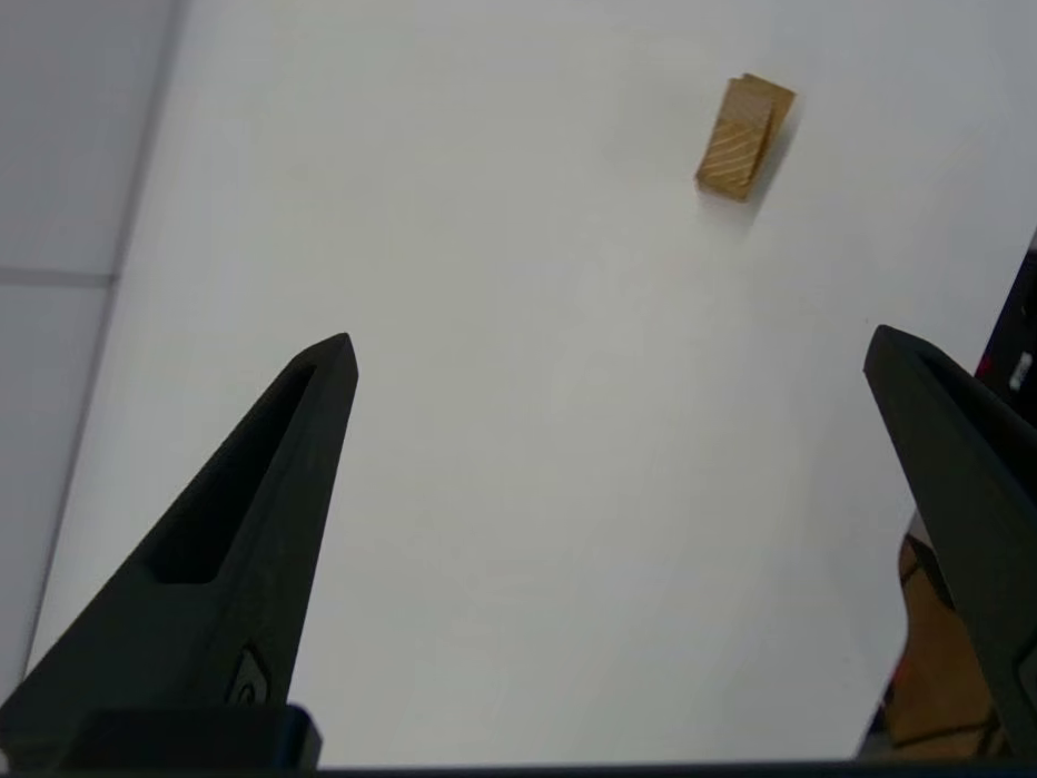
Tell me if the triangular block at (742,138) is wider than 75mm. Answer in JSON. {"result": false}
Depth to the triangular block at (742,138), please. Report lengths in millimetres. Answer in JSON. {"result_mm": 383}
